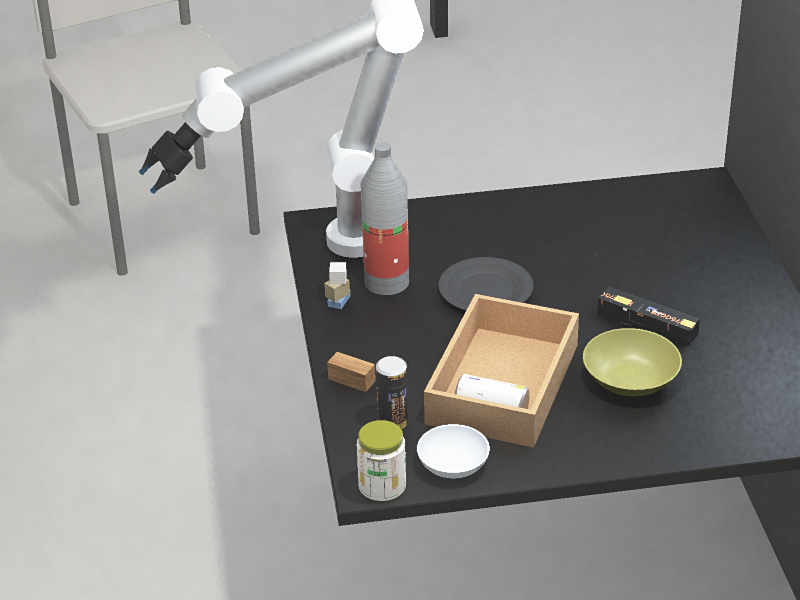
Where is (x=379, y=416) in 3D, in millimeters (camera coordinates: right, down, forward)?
(-36, 204, 3019)

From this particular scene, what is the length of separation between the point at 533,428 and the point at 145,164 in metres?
0.955

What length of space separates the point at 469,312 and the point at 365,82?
483mm

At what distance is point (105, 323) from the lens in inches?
171.03

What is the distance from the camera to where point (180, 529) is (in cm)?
374.5

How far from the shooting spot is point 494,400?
3.003 metres

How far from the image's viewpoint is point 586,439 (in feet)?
9.845

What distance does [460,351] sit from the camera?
3.154 metres

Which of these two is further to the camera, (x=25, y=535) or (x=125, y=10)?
(x=125, y=10)

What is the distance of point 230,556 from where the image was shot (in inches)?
144.72

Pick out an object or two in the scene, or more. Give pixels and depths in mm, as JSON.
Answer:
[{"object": "bowl", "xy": [632, 361], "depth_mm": 3163}, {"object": "bottle", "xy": [385, 224], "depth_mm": 3253}]

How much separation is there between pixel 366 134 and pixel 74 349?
1.284 metres

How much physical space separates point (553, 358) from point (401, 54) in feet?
2.088

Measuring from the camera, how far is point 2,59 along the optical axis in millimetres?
5466

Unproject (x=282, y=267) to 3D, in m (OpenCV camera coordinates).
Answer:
(-0.309, -0.085, 4.523)

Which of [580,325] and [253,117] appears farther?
[253,117]

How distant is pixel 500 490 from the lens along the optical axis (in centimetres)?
290.2

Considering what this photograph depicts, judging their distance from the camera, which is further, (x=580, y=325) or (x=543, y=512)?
(x=543, y=512)
